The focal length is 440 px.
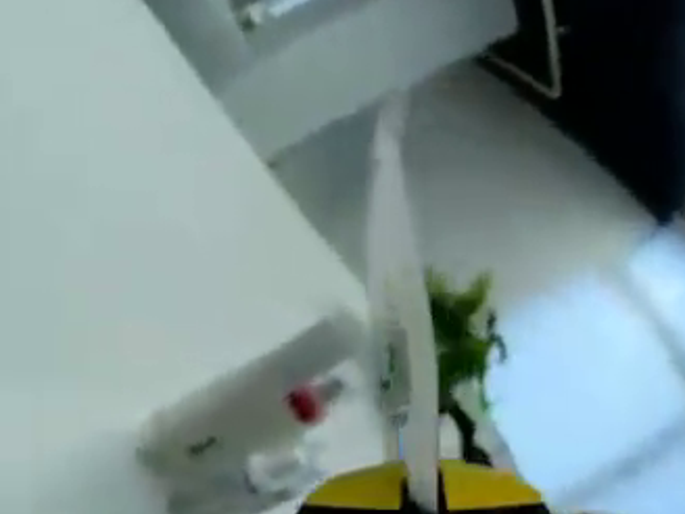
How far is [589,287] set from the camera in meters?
2.238

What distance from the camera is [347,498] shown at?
0.089 metres

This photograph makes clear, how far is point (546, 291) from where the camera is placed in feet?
7.670

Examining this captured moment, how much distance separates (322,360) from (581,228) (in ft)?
8.609

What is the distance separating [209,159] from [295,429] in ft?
2.087

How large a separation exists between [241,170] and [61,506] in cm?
86.7

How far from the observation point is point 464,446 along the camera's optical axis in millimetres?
1243

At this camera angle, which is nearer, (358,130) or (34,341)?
(34,341)

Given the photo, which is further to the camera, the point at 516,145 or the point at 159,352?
the point at 516,145

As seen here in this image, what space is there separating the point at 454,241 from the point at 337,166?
1191 mm

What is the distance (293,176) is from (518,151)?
1.764 metres

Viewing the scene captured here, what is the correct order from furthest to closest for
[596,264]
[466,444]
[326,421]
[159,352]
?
[596,264] > [466,444] > [326,421] > [159,352]

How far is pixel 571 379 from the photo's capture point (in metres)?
2.043

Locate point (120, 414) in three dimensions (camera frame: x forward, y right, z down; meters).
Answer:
(0.285, -0.169, 0.113)

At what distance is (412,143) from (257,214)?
2559mm

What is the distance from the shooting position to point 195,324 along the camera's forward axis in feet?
1.523

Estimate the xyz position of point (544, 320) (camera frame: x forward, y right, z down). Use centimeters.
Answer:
(226.1, 111.1, 35.3)

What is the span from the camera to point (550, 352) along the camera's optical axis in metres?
2.160

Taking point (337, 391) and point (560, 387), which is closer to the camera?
point (337, 391)

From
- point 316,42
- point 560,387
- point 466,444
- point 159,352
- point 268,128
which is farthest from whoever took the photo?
point 268,128

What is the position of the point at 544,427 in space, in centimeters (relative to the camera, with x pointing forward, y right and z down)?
(198.5, 101.4, 87.8)

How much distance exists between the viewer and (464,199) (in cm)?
285.1

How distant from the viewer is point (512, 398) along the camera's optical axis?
2.128 m
